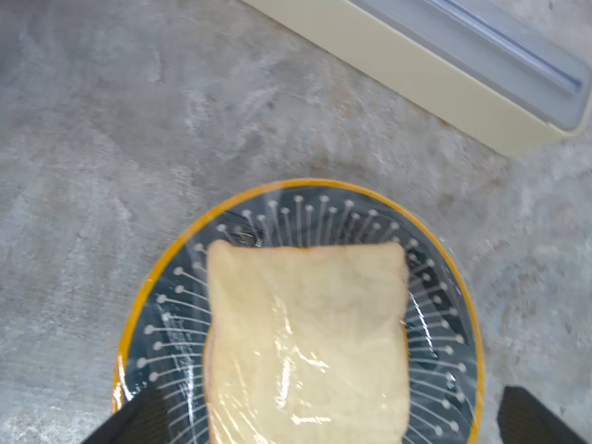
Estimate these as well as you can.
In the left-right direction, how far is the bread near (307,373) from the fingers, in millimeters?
Maybe 19 mm left.
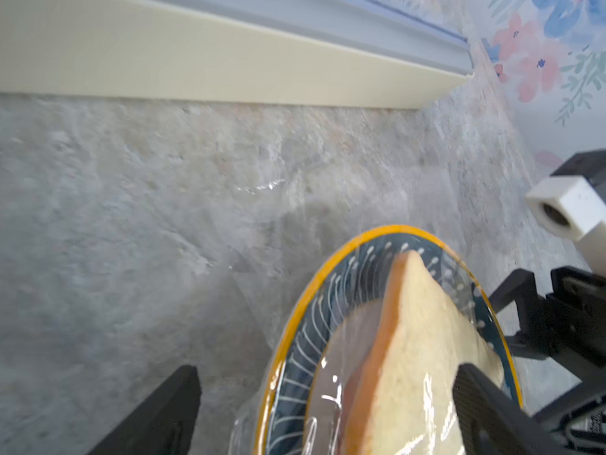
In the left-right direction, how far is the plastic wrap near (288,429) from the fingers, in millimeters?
Maybe 16 mm left.
